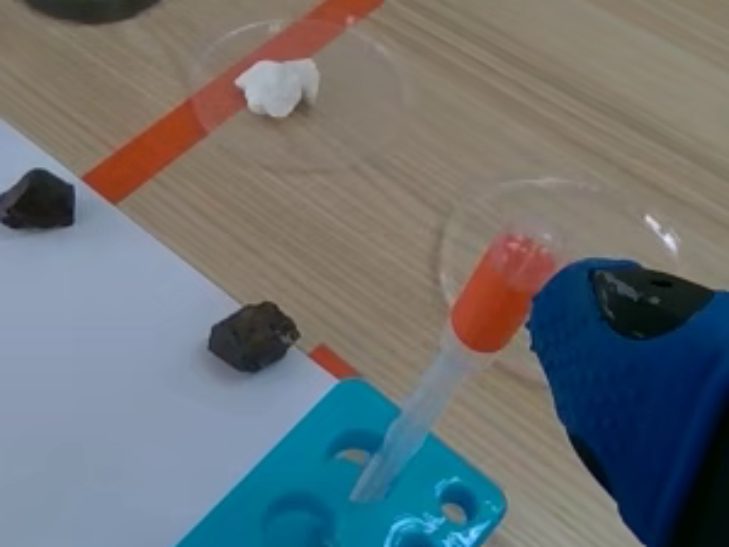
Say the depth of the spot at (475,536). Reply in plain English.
Looks like 22.8 cm.
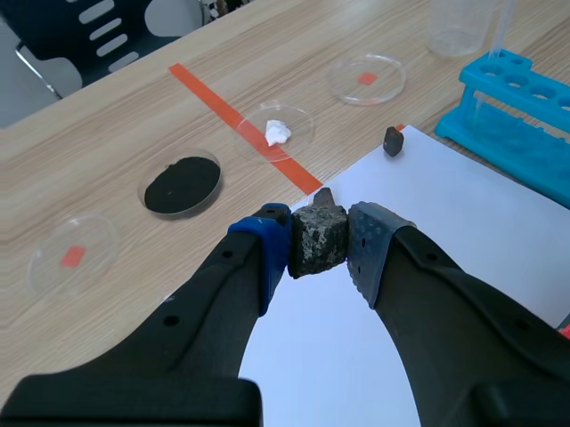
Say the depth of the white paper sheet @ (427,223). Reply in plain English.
Looks like 30.0 cm.
